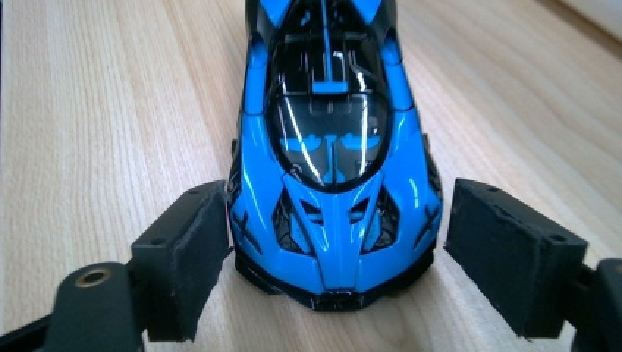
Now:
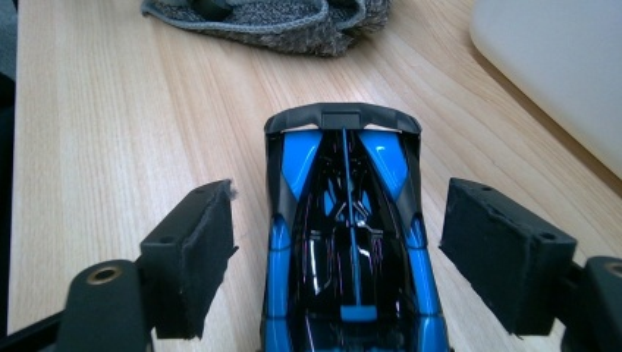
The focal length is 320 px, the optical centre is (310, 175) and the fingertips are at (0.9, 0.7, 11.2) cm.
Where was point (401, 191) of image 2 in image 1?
[374, 18]
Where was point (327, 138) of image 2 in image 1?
out of view
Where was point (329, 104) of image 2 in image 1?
out of view
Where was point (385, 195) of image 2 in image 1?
[359, 19]
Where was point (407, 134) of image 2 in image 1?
out of view
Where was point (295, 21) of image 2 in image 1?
out of view
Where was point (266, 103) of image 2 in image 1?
out of view
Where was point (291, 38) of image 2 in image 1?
out of view
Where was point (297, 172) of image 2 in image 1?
[275, 7]
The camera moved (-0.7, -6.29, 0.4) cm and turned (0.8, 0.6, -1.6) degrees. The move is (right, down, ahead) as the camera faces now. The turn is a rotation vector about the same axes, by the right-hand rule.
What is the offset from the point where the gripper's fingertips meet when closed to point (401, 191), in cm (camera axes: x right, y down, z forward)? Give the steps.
In image 1: (374, 18)
Lens distortion: small
With the camera's turn undone = (374, 18) rotated by (-0.8, -0.6, 1.6) degrees = (374, 26)
Parallax in y = 26 - 191 = -165 px
Pixels from centre = 26 - 175 = -149 px
Depth = (focal length * move down - pixels from centre * move ahead) / parallax = (320 * (-6.29) - (-149) * 0.4) / (-165) = (-2012.8 - (-59.6)) / (-165) = -1953.2 / (-165) = 11.8 cm
Right of the camera = (x - centre x) * depth / focal length = (401 - 310) * 11.8 / 320 = 3.4 cm
Down from the camera = (y - centre y) * depth / focal length = (191 - 175) * 11.8 / 320 = 0.6 cm
Offset = (right, down, depth) - fingertips = (3.4, 0.6, 11.8) - (0.9, 0.7, 11.2) = (2.5, -0.1, 0.6) cm
Between the fingers? maybe
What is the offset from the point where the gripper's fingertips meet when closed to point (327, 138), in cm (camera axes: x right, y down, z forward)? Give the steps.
In image 1: out of view, so can't triangulate
Estimated depth ~ 13.5 cm
Right of the camera = (x - centre x) * depth / focal length = (327 - 310) * 13.5 / 320 = 0.7 cm
Down from the camera = (y - centre y) * depth / focal length = (138 - 175) * 13.5 / 320 = -1.6 cm
Offset = (right, down, depth) - fingertips = (0.7, -1.6, 13.5) - (0.9, 0.7, 11.2) = (-0.2, -2.3, 2.3) cm
Between the fingers? no
